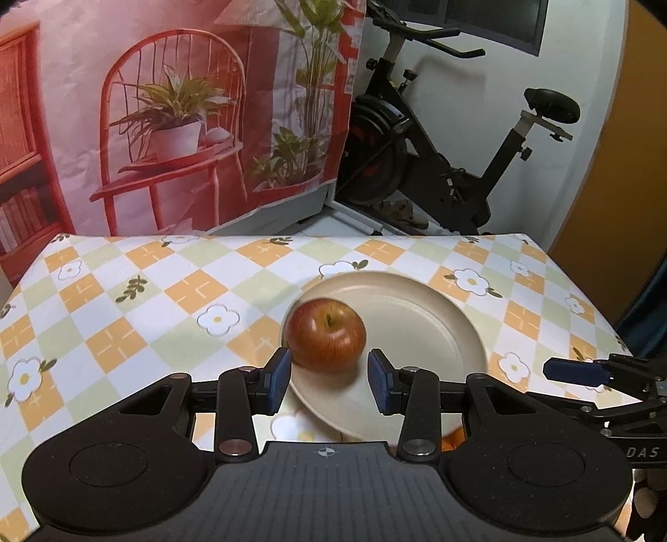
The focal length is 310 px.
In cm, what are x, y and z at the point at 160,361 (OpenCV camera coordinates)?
(-15.6, 7.4, 25.6)

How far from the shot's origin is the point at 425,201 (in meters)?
1.234

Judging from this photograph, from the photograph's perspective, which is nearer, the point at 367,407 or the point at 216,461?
the point at 216,461

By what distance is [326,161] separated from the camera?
3.852 ft

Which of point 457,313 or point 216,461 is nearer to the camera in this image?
point 216,461

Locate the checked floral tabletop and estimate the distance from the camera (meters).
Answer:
(125, 300), 0.302 meters

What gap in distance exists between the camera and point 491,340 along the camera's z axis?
12.67 inches

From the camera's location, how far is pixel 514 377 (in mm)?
283

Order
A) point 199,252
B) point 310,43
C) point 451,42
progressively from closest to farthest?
1. point 199,252
2. point 310,43
3. point 451,42

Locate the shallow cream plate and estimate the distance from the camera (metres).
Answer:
(425, 321), 0.325 metres

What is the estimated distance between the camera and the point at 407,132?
3.628 ft

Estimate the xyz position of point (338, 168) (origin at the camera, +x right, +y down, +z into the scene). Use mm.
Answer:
(48, -488, 1273)

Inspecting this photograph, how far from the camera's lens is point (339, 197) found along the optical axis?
4.691ft

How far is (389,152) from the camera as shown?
3.879 ft

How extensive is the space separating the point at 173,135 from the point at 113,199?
0.212 meters

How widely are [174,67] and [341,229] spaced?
974mm

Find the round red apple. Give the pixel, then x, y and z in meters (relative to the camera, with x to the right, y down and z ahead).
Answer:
(326,334), at (0.000, 0.040, 0.235)

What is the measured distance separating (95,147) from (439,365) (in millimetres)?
745

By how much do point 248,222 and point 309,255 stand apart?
0.703 metres

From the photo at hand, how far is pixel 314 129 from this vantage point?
1.022 meters
